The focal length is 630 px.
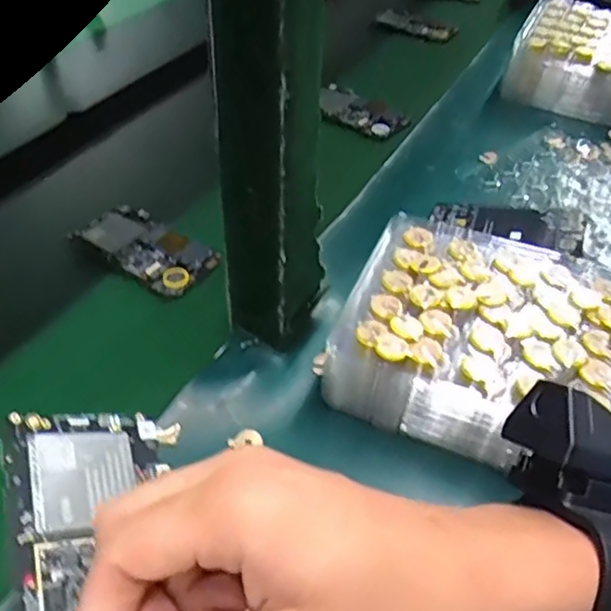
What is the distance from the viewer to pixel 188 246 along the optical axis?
1.698 feet

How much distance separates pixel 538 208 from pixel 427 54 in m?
0.420

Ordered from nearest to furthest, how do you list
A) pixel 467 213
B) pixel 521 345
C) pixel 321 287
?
1. pixel 521 345
2. pixel 321 287
3. pixel 467 213

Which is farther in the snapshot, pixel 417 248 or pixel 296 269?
pixel 417 248

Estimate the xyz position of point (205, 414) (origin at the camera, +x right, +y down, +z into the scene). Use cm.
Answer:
(-6.2, 6.8, 39.0)

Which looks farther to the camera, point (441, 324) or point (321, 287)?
point (321, 287)

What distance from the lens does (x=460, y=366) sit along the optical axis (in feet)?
1.169

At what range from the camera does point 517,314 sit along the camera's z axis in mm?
384

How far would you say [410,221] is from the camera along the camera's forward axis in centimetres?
45.3

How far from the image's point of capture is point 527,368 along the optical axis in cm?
35.3

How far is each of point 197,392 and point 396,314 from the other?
5.30 inches

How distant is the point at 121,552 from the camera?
0.197 meters

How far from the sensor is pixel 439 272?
1.329 feet

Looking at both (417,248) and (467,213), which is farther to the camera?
(467,213)

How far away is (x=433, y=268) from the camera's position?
1.334ft

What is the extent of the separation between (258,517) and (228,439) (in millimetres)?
199

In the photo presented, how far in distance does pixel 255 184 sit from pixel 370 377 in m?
0.130

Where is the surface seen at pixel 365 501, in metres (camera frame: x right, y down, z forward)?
(0.020, 0.065, 0.209)

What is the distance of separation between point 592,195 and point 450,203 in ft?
0.424

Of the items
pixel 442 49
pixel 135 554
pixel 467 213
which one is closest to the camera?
pixel 135 554

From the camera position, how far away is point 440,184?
0.591 meters

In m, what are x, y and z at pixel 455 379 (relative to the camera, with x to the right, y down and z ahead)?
(0.084, 0.041, 0.353)

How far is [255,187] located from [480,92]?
0.497 meters
